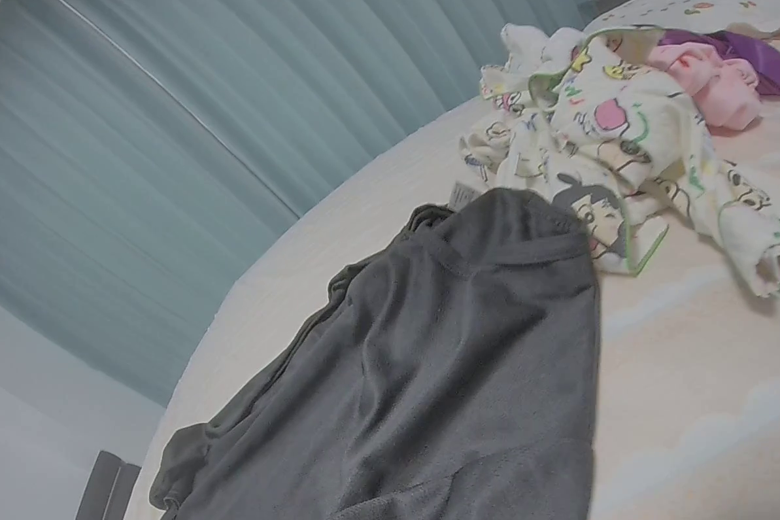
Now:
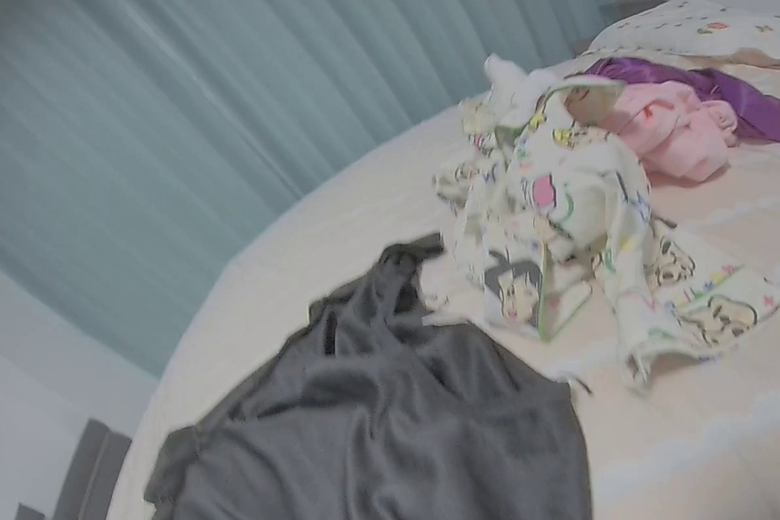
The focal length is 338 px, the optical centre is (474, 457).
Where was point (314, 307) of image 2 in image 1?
[334, 286]
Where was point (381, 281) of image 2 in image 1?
[412, 245]
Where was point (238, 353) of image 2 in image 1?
[249, 355]
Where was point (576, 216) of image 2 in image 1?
[652, 135]
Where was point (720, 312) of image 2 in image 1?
out of view
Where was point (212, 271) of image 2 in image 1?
[218, 296]
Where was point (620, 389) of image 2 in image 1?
[740, 310]
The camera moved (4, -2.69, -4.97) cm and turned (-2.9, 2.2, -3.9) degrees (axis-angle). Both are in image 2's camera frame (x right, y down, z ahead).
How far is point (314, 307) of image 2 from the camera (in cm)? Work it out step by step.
Match in image 1: (334, 286)
Lens distortion: too large to triangulate
Depth by eye: about 32.1 cm
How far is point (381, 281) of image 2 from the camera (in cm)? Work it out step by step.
Match in image 1: (412, 245)
Lens distortion: too large to triangulate
Depth by eye: about 26.8 cm
